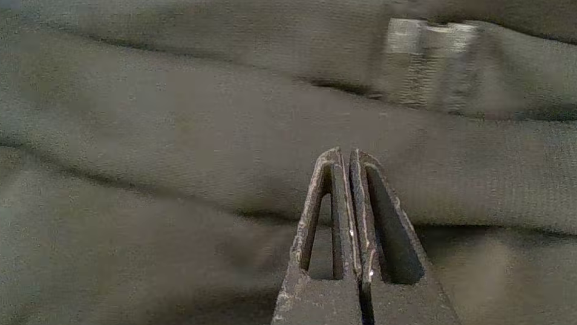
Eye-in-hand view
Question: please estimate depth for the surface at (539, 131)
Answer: The camera is 14.7cm from the surface at (539, 131).

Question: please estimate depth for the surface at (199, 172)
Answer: The camera is 14.5cm from the surface at (199, 172).

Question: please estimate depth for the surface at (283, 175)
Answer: The camera is 14.0cm from the surface at (283, 175).

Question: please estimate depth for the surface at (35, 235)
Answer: The camera is 14.7cm from the surface at (35, 235).

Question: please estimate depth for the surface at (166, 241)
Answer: The camera is 14.4cm from the surface at (166, 241).

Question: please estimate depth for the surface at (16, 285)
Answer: The camera is 14.1cm from the surface at (16, 285).

